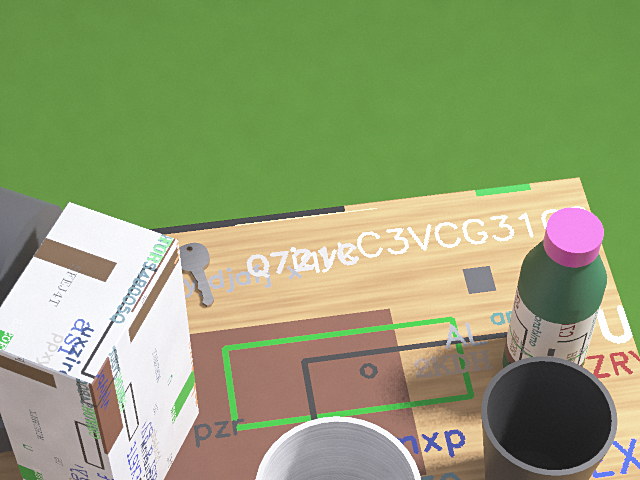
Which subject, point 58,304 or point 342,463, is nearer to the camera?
point 58,304

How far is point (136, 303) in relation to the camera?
2.281ft

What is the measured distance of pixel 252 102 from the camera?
2.078m

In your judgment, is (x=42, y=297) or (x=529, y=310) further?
(x=529, y=310)

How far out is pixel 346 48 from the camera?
7.027 feet

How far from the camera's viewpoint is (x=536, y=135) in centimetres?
204.6

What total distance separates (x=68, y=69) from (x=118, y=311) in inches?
57.97

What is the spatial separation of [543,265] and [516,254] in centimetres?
14.3

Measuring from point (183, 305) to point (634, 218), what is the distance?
1298 millimetres

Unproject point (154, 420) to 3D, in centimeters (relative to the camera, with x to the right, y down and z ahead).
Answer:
(-8.8, 9.6, 77.8)

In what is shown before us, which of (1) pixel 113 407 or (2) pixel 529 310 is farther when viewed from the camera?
(2) pixel 529 310

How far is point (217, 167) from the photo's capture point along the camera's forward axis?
2.008 metres

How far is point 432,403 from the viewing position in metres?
0.863

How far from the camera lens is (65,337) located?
0.684m

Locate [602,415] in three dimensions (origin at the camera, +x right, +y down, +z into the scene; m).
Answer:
(0.149, 0.093, 0.775)

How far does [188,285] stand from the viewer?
91.1 centimetres

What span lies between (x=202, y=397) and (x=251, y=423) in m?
0.034
